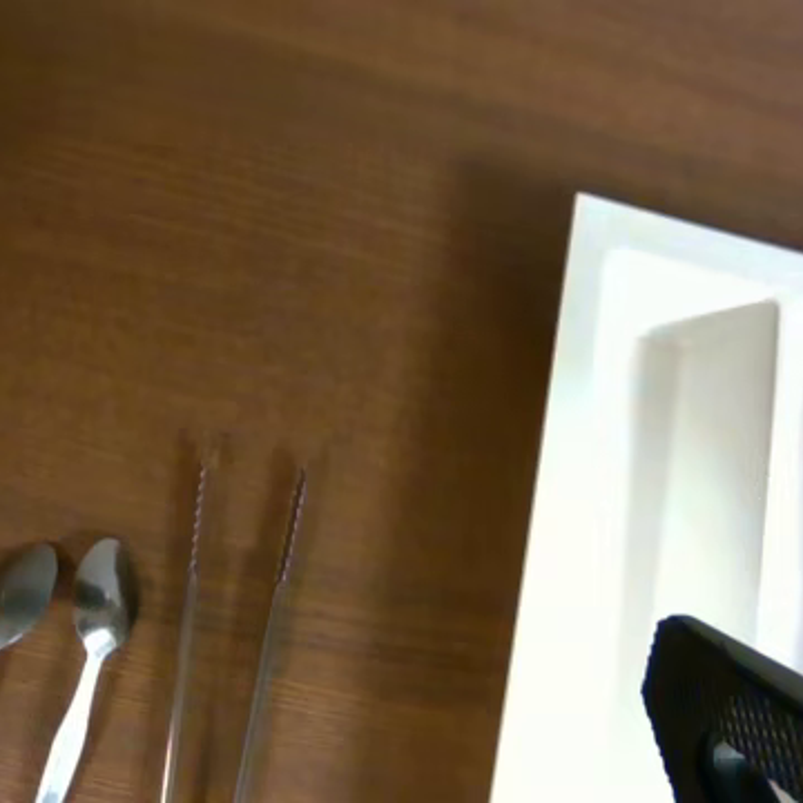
[request] How far is the spoon at (108, 601) from me, looking through this camera? Round it.
[reply] 0.28 m
[request] Left or right: which way must the jaws travel to line up with the spoon at (108, 601)?
[reply] left
